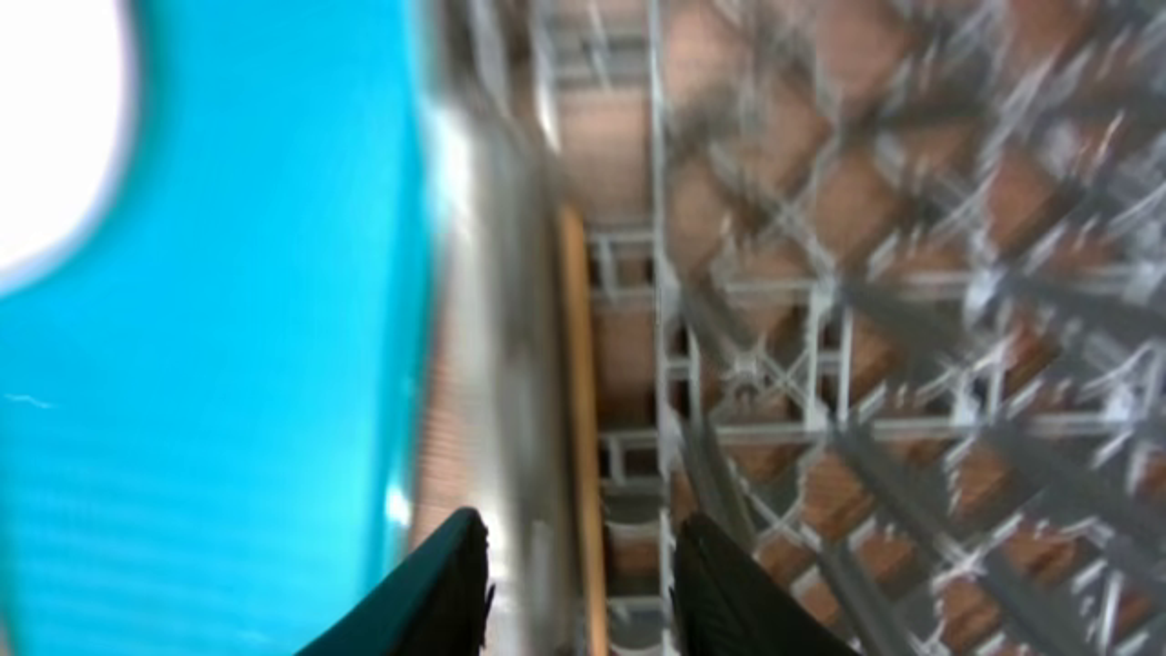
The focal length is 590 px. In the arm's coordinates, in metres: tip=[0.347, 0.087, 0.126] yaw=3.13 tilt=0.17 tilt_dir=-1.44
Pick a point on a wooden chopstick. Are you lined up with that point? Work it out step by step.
Wooden chopstick: pixel (578, 365)
Spot straight below the gripper: (587, 340)
Offset right in the picture ≈ -0.003 m
Offset up in the picture ≈ -0.009 m
Picture right, in the arm's axes = (cos(yaw), sin(yaw)) = (cos(3.13), sin(3.13)) = (-1.000, 0.012)
Picture up, in the arm's axes = (-sin(yaw), cos(yaw)) = (-0.012, -1.000)
Move = offset right · picture right + offset up · picture up = -0.003 · (-1.000, 0.012) + (-0.009) · (-0.012, -1.000) = (0.003, 0.009) m
Target = tip + move = (0.347, 0.087) + (0.003, 0.009) = (0.350, 0.096) m
Distance to move = √(0.003² + 0.009²) = 0.009 m
Lined up (within 0.02 m)? 0.009 < 0.02, so yes
